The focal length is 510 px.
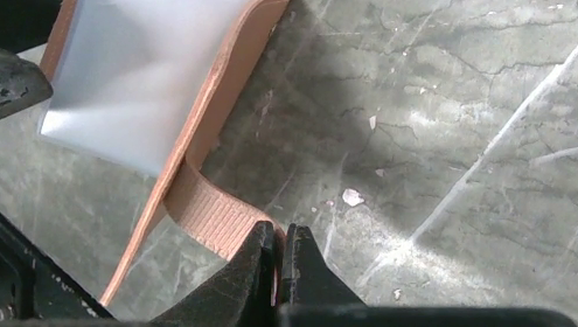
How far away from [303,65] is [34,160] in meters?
0.229

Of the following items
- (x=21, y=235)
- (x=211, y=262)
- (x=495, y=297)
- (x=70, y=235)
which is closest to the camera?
(x=495, y=297)

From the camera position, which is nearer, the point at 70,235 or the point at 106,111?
the point at 106,111

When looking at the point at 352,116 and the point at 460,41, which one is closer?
the point at 460,41

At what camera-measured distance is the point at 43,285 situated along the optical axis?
0.348 metres

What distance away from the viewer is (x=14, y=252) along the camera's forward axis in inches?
14.48

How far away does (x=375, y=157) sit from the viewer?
0.177 metres

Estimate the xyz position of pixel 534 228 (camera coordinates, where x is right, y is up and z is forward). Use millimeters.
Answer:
(72, -19, 146)

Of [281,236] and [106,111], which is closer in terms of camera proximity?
[281,236]

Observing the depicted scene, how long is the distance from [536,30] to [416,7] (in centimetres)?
3.8

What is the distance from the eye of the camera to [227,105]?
0.204 m

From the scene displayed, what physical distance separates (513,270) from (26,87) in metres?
0.165

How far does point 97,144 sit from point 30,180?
0.188 metres

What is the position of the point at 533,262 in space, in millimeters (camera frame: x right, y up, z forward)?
(73, -29, 148)

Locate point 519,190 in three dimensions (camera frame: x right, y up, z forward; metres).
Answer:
(0.069, -0.008, 0.148)

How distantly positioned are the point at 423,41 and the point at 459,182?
4.7 centimetres

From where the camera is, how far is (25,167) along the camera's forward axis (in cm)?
34.8

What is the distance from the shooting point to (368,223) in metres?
0.182

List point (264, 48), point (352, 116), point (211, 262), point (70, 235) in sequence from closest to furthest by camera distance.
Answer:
point (352, 116) → point (264, 48) → point (211, 262) → point (70, 235)

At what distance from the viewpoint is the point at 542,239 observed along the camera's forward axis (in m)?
0.145

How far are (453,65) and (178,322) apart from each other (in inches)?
4.65

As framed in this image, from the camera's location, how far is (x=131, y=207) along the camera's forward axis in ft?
0.901

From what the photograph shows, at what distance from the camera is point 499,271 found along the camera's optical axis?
0.507 feet
